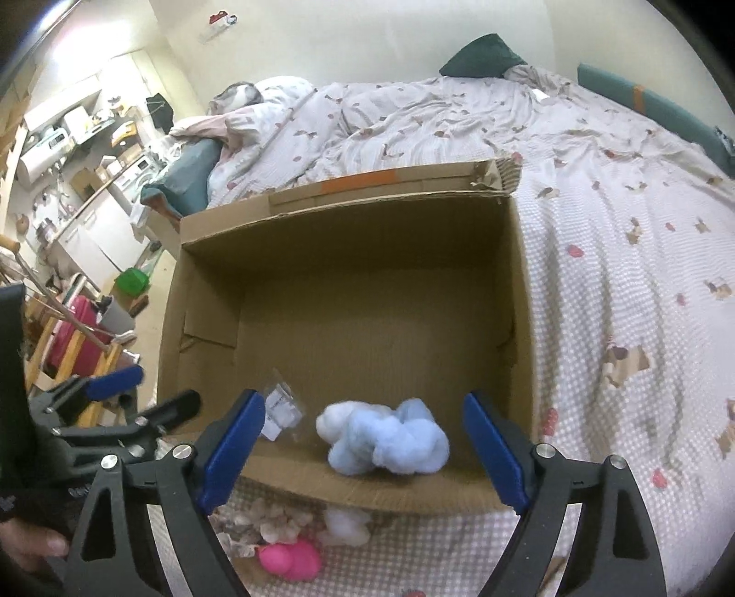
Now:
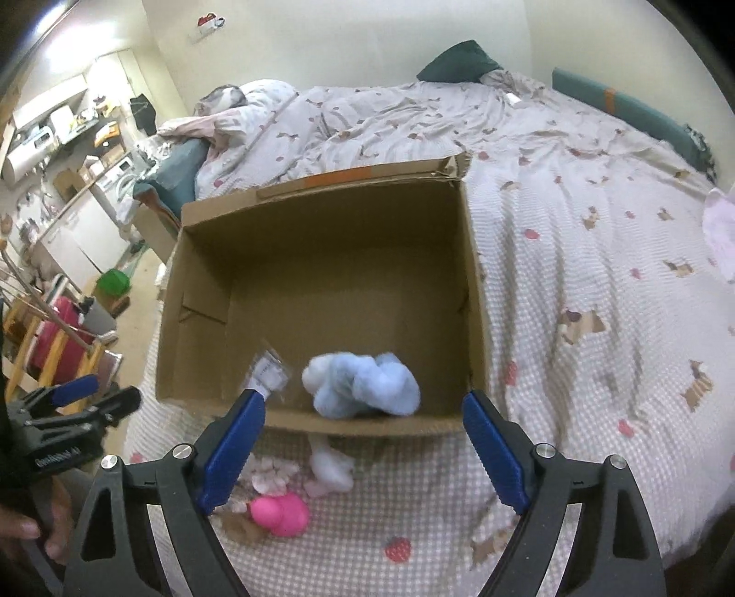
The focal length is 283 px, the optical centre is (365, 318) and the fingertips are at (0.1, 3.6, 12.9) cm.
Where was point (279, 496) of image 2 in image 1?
[290, 544]
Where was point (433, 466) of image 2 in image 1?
[458, 523]
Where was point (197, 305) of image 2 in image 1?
[201, 331]
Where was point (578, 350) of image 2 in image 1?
[622, 394]
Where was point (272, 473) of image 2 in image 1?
[283, 519]
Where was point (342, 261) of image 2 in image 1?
[363, 282]
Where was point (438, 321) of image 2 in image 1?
[474, 358]
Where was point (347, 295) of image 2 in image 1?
[369, 325]
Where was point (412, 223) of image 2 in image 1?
[448, 243]
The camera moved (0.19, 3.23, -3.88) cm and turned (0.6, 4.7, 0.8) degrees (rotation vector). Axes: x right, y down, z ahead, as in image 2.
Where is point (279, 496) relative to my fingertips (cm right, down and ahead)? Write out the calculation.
Same point in image 1: (290, 544)
Lens distortion: too large to triangulate
Depth ≈ 19.7 cm
Right of the camera ≈ -7.3 cm
Down from the camera ≈ 15.1 cm
From the fingertips = (right, down, depth) − fingertips = (-7.3, 15.1, 19.7) − (0.1, 3.6, 12.9) = (-7.4, 11.5, 6.8) cm
Between the fingers? no
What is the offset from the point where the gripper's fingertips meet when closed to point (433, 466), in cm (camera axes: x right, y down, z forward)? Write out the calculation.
Same point in image 1: (458, 523)
Lens distortion: too large to triangulate
Depth ≈ 20.3 cm
Right of the camera ≈ 5.6 cm
Down from the camera ≈ 12.0 cm
From the fingertips = (right, down, depth) − fingertips = (5.6, 12.0, 20.3) − (0.1, 3.6, 12.9) = (5.5, 8.4, 7.4) cm
Between the fingers? no
